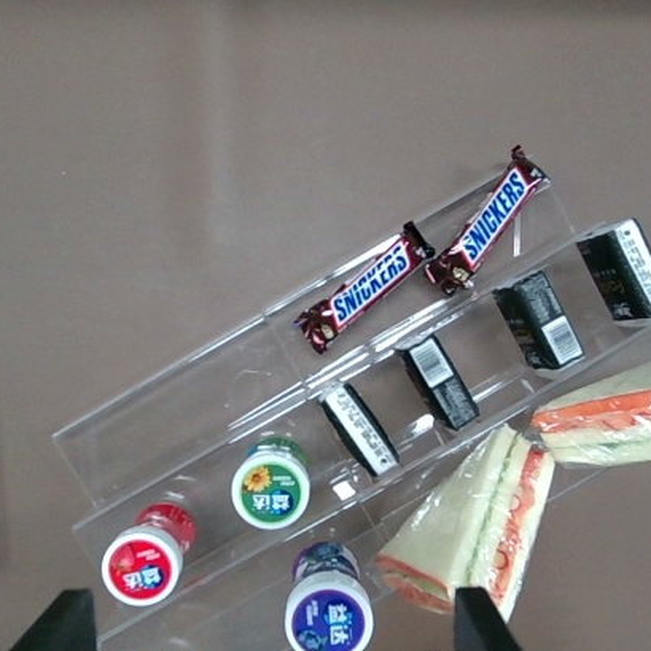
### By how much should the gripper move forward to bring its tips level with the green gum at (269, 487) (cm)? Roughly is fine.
28

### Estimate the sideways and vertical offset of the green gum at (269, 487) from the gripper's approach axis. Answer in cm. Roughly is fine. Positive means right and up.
[-3, -6]

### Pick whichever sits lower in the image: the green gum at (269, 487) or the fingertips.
the fingertips

